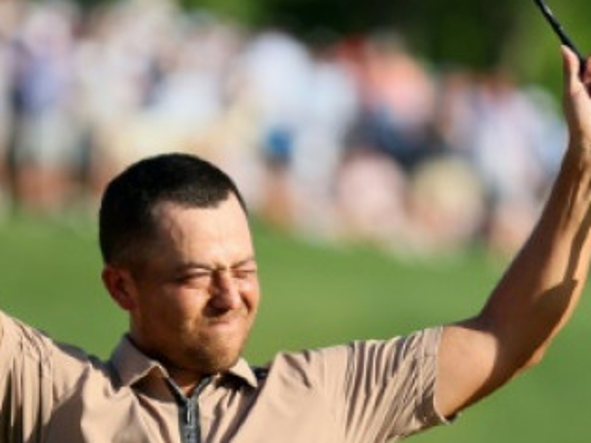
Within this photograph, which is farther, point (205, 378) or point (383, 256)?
point (383, 256)

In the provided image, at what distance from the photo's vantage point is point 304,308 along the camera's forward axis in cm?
6020

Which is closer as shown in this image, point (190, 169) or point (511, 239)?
point (190, 169)

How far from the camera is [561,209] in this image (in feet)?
40.3

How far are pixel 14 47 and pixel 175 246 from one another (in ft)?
170

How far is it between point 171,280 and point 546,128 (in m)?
62.5

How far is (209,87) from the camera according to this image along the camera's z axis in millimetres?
64247

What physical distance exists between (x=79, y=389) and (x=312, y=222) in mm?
56804

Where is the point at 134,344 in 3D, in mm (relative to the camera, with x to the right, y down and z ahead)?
(-268, 204, 12067)

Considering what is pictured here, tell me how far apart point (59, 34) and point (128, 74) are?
74 cm

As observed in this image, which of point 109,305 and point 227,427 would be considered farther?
point 109,305

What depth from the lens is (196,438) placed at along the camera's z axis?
1176cm

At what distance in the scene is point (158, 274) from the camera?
39.1ft

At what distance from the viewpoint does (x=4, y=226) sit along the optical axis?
63245mm

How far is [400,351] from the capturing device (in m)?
12.1

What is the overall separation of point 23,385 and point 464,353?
0.80 m

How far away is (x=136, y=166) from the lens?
40.0ft

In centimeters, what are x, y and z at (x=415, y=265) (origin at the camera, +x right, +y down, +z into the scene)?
(110, 40, 6659)

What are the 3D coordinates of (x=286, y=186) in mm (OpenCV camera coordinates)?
(-88, -325, 68073)

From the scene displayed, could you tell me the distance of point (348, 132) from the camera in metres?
68.8

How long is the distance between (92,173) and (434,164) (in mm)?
6996
